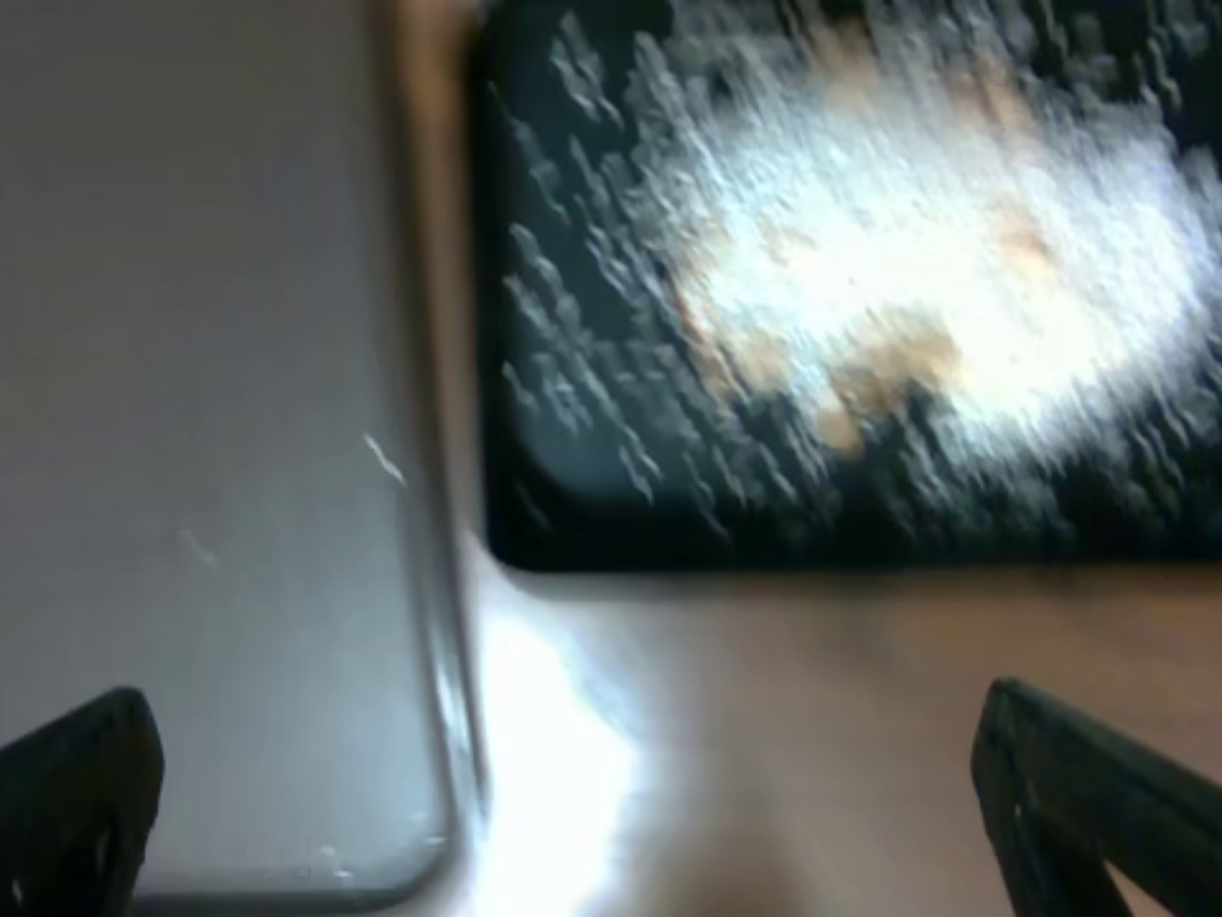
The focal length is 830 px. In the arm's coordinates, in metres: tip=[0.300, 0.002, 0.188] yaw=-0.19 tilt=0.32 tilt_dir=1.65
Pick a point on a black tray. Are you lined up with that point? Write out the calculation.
Black tray: at (612, 497)
Where the gripper would land: (602, 485)
Error right in the picture ≈ 0.003 m
Error up in the picture ≈ -0.005 m
Picture right, in the arm's axes = (cos(yaw), sin(yaw)) = (cos(-0.19), sin(-0.19)) = (0.982, -0.189)
Picture up, in the arm's axes = (-sin(yaw), cos(yaw)) = (0.189, 0.982)
Move = error right × picture right + error up × picture up = 0.003 × (0.982, -0.189) + (-0.005) × (0.189, 0.982) = (0.002, -0.005) m
Target = tip + move = (0.300, 0.002) + (0.002, -0.005) = (0.302, -0.003) m
Length of the move = √(0.002² + (-0.005)²) = 0.005 m
Lined up (within 0.02 m)? 0.005 < 0.02, so yes
